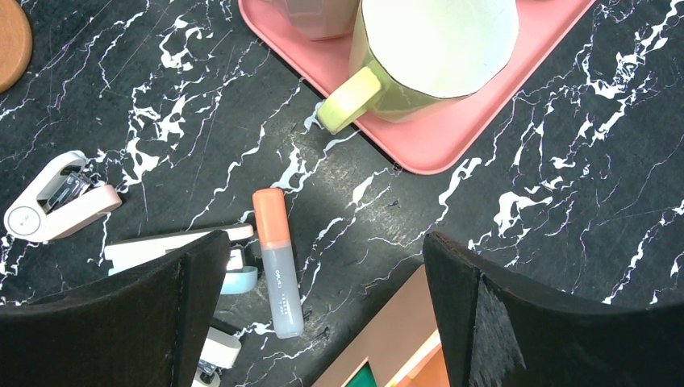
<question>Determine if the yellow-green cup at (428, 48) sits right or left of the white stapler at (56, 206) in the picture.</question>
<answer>right</answer>
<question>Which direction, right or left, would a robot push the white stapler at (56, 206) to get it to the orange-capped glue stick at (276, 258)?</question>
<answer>right</answer>
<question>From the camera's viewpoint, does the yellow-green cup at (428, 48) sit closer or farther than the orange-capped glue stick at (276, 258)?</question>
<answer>closer</answer>
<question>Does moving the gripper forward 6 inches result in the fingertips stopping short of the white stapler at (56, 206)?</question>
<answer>No</answer>
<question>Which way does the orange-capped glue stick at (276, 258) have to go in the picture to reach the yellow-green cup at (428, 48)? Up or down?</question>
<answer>up</answer>
